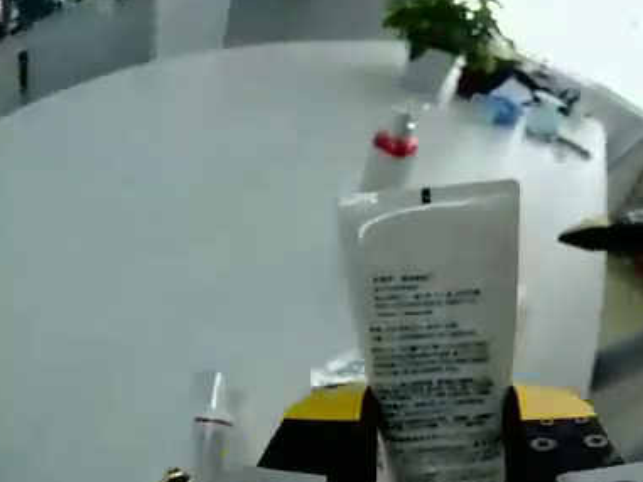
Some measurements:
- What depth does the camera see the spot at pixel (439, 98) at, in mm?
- ~912 mm.
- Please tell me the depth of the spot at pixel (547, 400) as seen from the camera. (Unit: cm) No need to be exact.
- ~8 cm.
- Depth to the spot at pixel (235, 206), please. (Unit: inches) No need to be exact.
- ~17 in.
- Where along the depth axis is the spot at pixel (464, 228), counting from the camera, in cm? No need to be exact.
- ~9 cm.
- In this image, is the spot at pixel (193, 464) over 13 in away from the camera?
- No.
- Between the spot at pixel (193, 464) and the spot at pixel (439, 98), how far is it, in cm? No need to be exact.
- ~99 cm.
